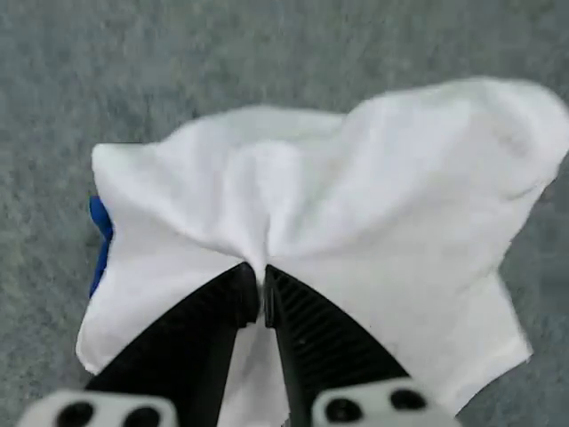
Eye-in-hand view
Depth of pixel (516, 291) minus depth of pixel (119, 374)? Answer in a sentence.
Pixel (516, 291) is 18.2 centimeters farther back.
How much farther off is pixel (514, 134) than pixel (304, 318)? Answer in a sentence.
That's about 7.0 centimeters.
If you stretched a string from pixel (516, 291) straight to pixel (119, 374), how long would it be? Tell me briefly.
Roughly 26.4 centimeters in a straight line.
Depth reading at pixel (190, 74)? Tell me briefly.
About 24.7 centimeters.
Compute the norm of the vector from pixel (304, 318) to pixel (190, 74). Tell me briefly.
19.0 centimeters or so.
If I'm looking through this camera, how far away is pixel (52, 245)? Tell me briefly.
22.9 centimeters.
